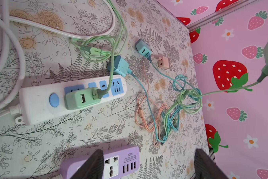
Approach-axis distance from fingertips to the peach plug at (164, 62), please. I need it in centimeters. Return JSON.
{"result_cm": 39.6}
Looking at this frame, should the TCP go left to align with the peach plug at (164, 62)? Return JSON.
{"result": false}
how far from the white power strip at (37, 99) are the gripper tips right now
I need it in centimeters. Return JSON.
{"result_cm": 19.4}
